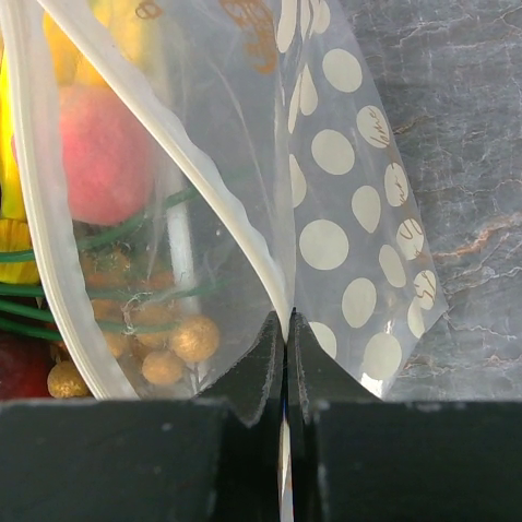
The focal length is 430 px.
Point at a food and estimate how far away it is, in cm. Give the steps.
Location: (193, 341)
Opposite edges: (178, 356), (212, 322)
Apparent span = sqrt((212 - 178)^2 + (356 - 322)^2) = 48 px
Real span: about 2.0 cm
Depth = focal length * real span / apparent span = 430 * 2.0 / 48 = 17.9 cm
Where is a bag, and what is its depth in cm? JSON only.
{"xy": [155, 239], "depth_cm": 18.9}
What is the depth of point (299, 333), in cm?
12.0
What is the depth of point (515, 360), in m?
0.34
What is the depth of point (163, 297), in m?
0.19
